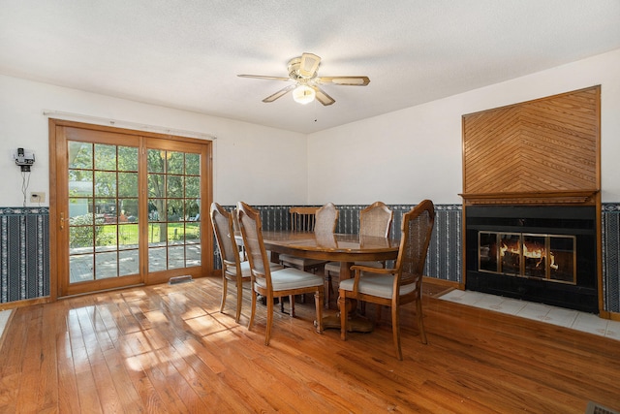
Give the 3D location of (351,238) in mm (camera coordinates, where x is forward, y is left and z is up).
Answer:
(2857, -396, -298)

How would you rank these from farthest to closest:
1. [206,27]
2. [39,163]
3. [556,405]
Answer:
[39,163] → [206,27] → [556,405]

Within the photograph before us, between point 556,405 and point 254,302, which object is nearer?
point 556,405

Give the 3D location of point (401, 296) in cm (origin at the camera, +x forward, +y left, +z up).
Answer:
(205, -63, -61)

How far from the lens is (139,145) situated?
3932 millimetres

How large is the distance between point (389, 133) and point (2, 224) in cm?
476

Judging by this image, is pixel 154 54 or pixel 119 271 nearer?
pixel 154 54

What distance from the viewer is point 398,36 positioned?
2.39 m

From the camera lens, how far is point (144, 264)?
156 inches

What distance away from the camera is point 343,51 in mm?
2621

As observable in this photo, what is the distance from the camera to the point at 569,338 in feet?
7.50

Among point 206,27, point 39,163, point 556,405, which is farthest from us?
point 39,163

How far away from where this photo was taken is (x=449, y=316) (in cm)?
276

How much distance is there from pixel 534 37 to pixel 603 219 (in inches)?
69.6

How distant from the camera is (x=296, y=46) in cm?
251

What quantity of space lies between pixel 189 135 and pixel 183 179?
65cm

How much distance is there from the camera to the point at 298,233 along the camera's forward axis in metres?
3.37

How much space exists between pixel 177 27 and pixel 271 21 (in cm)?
73

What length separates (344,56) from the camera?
2.71 m

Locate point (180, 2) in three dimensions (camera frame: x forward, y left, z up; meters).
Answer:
(1.99, 0.87, 1.37)

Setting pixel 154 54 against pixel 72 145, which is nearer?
pixel 154 54

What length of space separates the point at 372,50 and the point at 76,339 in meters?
3.39

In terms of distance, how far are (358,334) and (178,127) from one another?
3.60 metres
